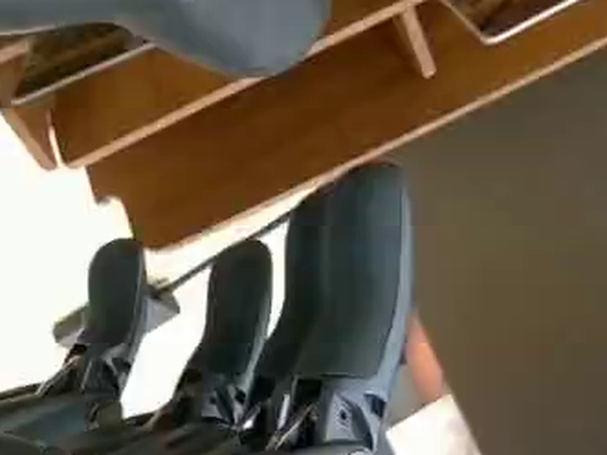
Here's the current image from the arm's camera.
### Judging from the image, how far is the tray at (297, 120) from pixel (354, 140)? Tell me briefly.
Around 18 mm.

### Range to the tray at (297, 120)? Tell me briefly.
229 mm, roughly.

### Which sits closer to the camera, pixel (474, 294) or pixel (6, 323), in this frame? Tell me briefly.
Closer: pixel (474, 294)

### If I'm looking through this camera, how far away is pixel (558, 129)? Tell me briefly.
Pixel (558, 129) sits about 373 mm away.

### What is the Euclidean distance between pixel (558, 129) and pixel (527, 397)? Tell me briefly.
I get 136 mm.

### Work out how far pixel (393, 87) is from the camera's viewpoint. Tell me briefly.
I'd say 224 mm.

